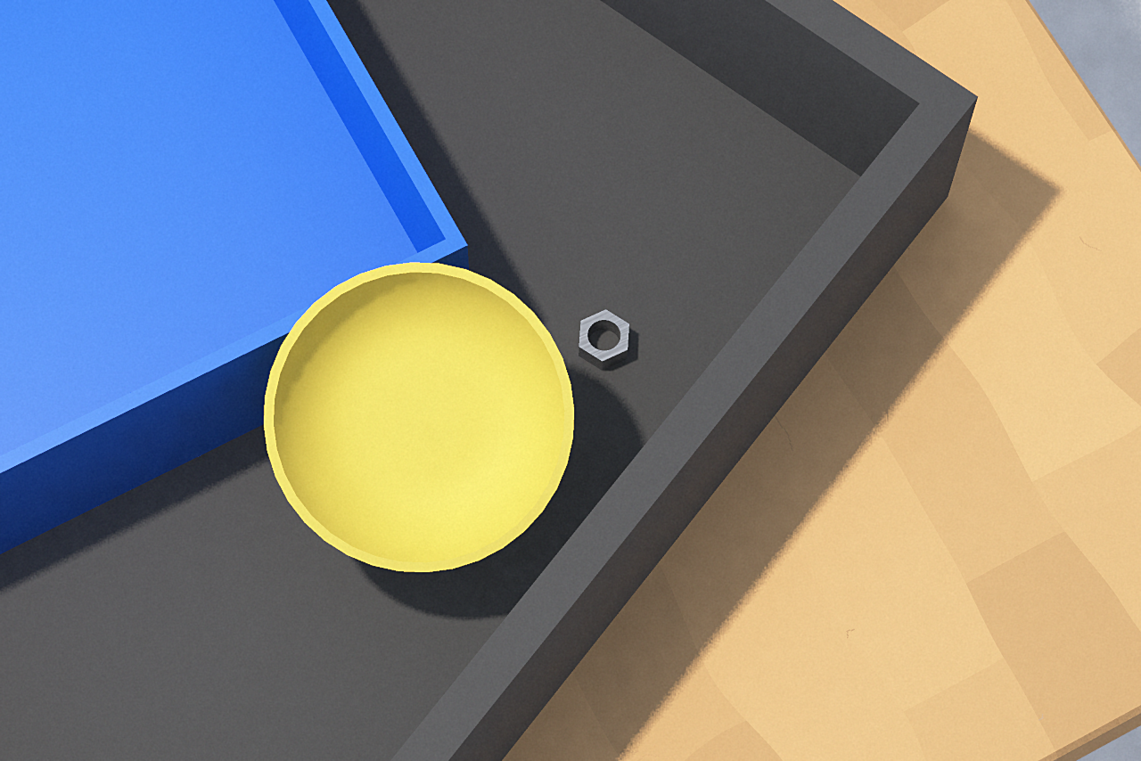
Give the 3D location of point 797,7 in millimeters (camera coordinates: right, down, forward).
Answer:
(73, -119, 940)

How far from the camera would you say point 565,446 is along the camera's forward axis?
2.969 ft

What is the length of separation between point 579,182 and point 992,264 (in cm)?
14.2

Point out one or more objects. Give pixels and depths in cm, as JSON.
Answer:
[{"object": "nut", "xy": [598, 324], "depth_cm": 97.2}]

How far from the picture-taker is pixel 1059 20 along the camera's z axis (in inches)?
77.60

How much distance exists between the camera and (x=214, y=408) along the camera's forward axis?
93.1cm

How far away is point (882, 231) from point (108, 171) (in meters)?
0.26

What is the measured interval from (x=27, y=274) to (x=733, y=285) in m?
0.24

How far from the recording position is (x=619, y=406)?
0.97m

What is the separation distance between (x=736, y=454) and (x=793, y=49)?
13.3cm

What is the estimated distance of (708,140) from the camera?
100.2 centimetres

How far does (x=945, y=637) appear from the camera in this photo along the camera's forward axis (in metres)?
0.94

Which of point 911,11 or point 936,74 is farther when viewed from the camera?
point 911,11

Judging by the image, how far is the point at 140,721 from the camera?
92.7cm

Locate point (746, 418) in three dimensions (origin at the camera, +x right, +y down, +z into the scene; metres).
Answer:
(0.056, 0.012, 0.926)

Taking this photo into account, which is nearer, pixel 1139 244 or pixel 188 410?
pixel 188 410

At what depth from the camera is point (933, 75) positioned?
93.2 cm

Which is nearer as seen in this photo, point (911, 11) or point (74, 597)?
point (74, 597)
